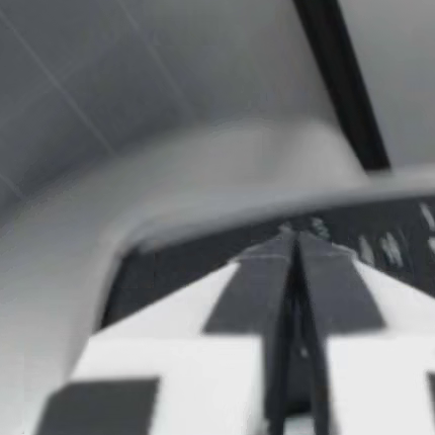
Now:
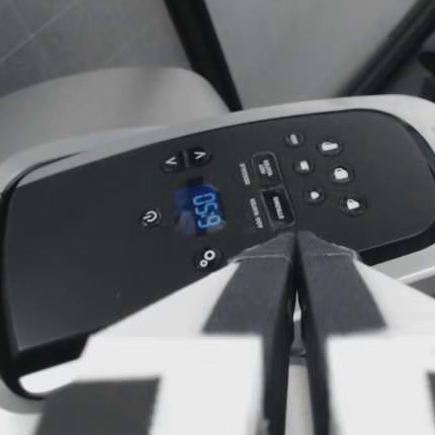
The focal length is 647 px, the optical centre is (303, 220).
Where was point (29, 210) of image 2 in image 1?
[144, 281]
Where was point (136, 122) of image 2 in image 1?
[261, 188]
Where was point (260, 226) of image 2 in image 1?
hidden
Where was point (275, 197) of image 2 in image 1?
hidden
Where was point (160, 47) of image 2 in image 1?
[303, 93]
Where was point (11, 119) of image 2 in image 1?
[141, 176]
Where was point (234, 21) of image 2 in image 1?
[383, 65]
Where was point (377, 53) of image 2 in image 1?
out of view
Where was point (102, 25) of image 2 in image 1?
[244, 73]
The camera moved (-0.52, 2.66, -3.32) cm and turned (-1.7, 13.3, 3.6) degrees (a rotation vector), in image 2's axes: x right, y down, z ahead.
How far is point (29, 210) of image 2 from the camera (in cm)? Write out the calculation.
Same point in image 1: (144, 281)
Lens distortion: small
Corrected for the turn = (144, 281) rotated by (1.7, -13.3, -3.6) degrees = (-23, 282)
Disparity in y = 282 − 210 = 72 px
Pixels from centre = 282 − 220 = 62 px
Depth = (focal length × move down − pixels from centre × move ahead) ÷ disparity = (647 × 2.66 − 62 × (-3.32)) ÷ 72 = (1721.02 − (-205.84)) ÷ 72 = 1926.86 ÷ 72 = 26.8 cm
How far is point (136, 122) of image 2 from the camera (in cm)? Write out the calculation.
Same point in image 1: (261, 188)
Lens distortion: small
Corrected for the turn = (261, 188) rotated by (1.7, -13.3, -3.6) degrees = (102, 175)
Disparity in y = 175 − 122 = 53 px
Pixels from centre = 175 − 220 = -45 px
Depth = (focal length × move down − pixels from centre × move ahead) ÷ disparity = (647 × 2.66 − (-45) × (-3.32)) ÷ 53 = (1721.02 − 149.4) ÷ 53 = 1571.62 ÷ 53 = 29.7 cm
